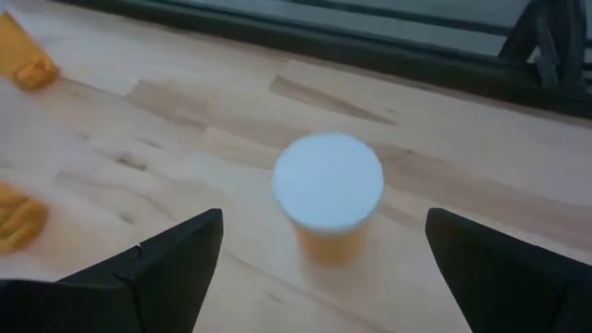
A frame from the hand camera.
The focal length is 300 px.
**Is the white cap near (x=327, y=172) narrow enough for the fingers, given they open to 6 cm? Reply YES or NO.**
YES

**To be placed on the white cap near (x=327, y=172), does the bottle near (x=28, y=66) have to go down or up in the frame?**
down

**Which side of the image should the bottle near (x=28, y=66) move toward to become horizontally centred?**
right

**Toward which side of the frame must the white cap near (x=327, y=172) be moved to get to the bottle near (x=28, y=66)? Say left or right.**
left

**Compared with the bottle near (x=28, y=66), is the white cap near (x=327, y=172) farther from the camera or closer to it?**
closer

